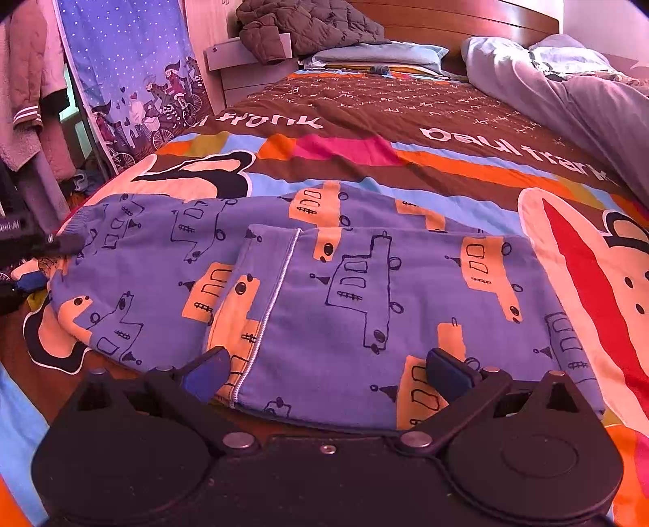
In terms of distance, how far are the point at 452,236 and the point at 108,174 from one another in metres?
1.013

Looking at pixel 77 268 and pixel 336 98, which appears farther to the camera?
pixel 336 98

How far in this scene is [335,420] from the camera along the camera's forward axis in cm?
12.6

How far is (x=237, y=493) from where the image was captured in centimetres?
4.1

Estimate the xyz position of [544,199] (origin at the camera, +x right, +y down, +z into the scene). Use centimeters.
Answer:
(27.0, -9.9, 29.8)

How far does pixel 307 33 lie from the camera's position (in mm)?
991

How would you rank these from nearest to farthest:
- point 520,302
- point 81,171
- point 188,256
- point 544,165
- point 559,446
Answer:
point 559,446
point 520,302
point 188,256
point 544,165
point 81,171

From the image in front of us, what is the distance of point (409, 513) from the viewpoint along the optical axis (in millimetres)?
37

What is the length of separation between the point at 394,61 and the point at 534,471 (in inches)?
58.16

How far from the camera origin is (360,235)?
221mm

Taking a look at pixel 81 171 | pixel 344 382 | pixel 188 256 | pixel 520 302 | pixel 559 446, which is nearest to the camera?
pixel 559 446

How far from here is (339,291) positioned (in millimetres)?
181

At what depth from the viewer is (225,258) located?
21.4 cm

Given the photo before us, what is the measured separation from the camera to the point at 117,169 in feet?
2.376

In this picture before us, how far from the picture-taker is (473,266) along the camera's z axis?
20.3 cm

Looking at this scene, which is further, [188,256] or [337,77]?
[337,77]

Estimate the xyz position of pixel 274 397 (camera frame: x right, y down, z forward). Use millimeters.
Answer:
(-25, 57, 135)

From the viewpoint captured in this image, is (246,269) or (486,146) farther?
(486,146)

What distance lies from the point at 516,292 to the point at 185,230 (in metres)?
0.258

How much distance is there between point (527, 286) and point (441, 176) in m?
0.179

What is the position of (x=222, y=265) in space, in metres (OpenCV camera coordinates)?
(-0.076, -0.010, 0.208)

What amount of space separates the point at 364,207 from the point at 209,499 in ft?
0.787

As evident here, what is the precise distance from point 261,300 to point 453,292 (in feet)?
0.391
